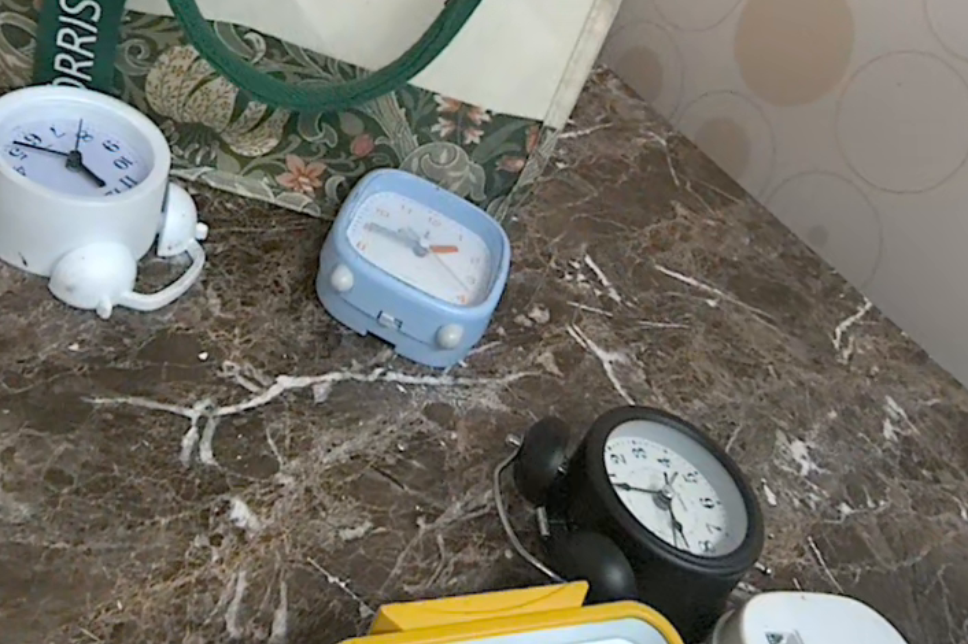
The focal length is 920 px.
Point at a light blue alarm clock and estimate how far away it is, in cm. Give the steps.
Location: (412, 265)
Edge pixels: (332, 226), (494, 307)
Span in pixels = √((494 - 332)² + (307 - 226)²) = 181 px
True span ≈ 8.9 cm
Depth = focal length × true span / span in pixels = 920 × 8.9 / 181 = 45.2 cm
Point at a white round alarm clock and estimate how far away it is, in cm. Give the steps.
Location: (74, 196)
Edge pixels: (24, 88), (123, 306)
Span in pixels = √((123 - 24)² + (306 - 88)²) = 239 px
True span ≈ 11.2 cm
Depth = focal length × true span / span in pixels = 920 × 11.2 / 239 = 43.1 cm
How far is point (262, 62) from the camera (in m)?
0.450
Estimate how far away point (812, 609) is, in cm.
37.4
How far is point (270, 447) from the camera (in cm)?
38.8
